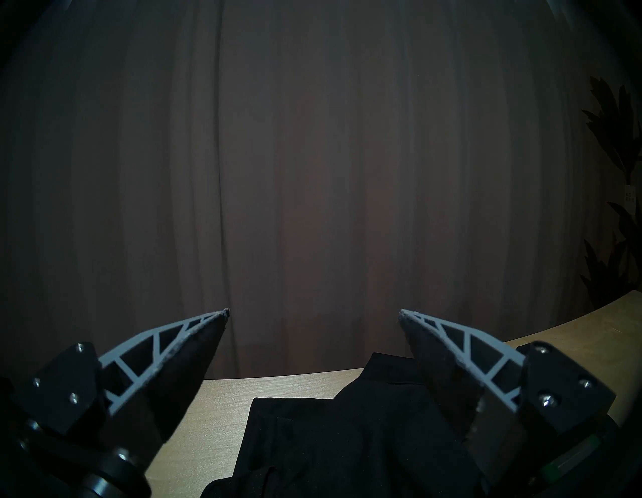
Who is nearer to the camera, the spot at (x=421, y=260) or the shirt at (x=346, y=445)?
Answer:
shirt at (x=346, y=445)
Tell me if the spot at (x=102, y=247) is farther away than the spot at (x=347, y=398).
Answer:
Yes.
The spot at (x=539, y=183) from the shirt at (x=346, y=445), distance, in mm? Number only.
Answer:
1182
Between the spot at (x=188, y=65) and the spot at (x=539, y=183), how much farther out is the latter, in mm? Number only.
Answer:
191
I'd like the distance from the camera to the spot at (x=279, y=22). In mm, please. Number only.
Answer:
687
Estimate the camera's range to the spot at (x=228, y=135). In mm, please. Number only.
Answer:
722
